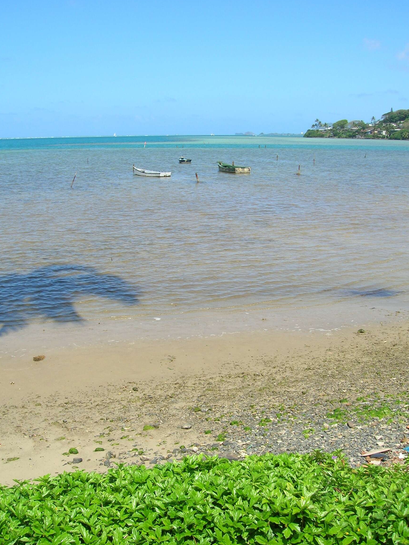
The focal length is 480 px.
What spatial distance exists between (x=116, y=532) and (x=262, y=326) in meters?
8.68

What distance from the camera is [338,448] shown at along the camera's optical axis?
640 cm

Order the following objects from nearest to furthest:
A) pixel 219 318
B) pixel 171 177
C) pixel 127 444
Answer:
pixel 127 444
pixel 219 318
pixel 171 177

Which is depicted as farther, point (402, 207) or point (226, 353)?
point (402, 207)

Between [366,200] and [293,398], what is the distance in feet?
102

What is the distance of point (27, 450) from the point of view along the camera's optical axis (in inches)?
275

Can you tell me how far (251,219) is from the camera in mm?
28271

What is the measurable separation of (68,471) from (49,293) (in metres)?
8.93

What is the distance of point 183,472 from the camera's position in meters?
4.55

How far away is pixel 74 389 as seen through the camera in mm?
8967

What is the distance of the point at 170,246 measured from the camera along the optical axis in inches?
832

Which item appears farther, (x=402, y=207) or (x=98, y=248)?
(x=402, y=207)

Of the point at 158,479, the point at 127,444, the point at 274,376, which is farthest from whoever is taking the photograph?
the point at 274,376

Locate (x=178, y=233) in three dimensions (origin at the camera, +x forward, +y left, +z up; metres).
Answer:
(24.24, 1.32, 1.99)

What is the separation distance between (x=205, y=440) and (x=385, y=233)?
19.8 m

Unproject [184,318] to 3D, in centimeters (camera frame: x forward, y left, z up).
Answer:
(1267, 54, -122)

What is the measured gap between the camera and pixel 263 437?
6.87 m

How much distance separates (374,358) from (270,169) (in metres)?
62.7

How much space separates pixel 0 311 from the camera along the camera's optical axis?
1308 cm

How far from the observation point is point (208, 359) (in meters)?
10.2

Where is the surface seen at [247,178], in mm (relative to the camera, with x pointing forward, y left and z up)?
(54726, -4884, 10751)

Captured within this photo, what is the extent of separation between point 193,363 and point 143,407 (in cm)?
200

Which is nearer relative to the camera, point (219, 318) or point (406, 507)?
point (406, 507)
